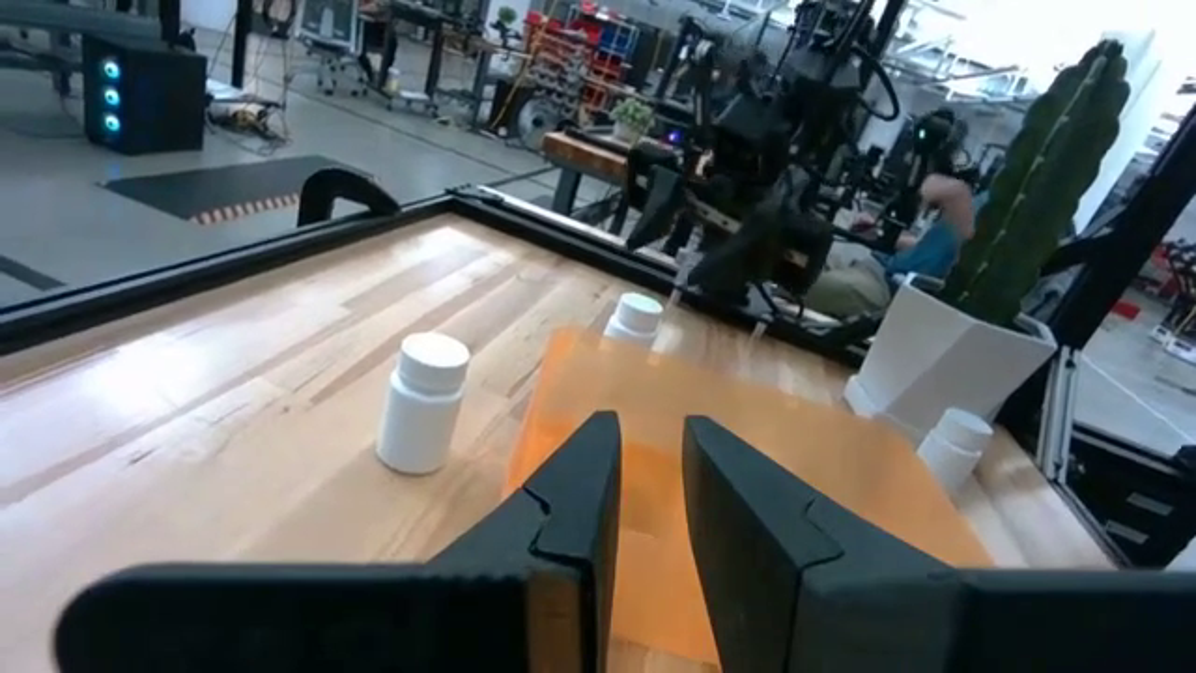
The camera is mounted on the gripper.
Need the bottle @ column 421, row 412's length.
I'd guess 3.1 in.

